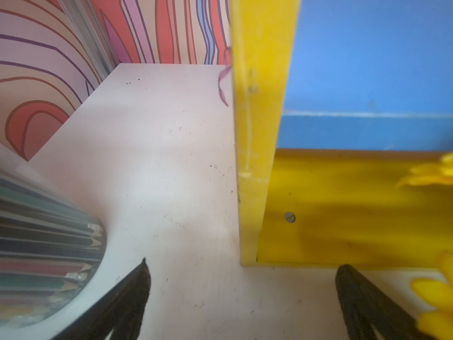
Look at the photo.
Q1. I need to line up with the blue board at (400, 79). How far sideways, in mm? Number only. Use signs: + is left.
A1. -48

